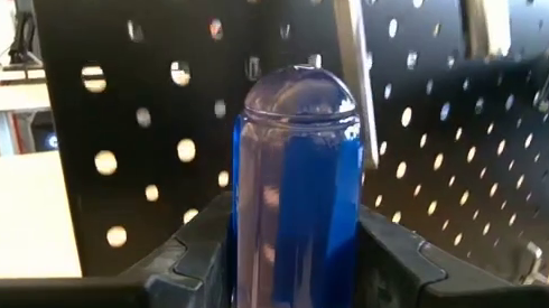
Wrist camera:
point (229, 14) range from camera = 114 mm.
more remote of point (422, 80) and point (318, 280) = Point (422, 80).
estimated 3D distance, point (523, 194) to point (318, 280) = 213 mm.
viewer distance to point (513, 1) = 183 mm.
